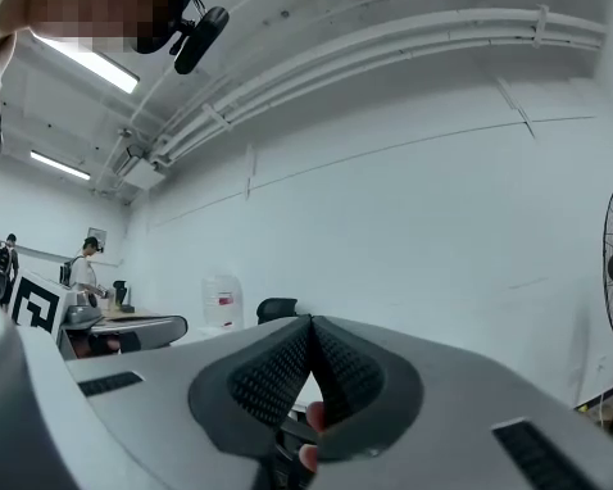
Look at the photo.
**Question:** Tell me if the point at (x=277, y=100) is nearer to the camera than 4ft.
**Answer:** No.

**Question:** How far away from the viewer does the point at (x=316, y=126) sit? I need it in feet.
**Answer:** 6.3ft.

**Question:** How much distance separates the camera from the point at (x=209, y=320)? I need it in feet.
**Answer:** 5.7ft.

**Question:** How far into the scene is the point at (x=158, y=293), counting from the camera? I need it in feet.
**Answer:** 9.0ft.

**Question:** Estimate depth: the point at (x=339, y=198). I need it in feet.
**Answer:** 5.3ft.

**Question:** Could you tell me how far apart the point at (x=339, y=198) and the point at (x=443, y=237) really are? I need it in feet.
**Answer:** 2.8ft.

